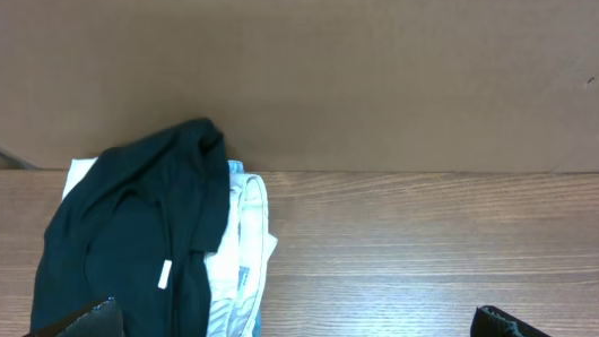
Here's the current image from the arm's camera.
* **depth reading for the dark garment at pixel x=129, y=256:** 15 inches.
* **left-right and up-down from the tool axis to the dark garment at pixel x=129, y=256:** 7 inches left, 6 inches down.
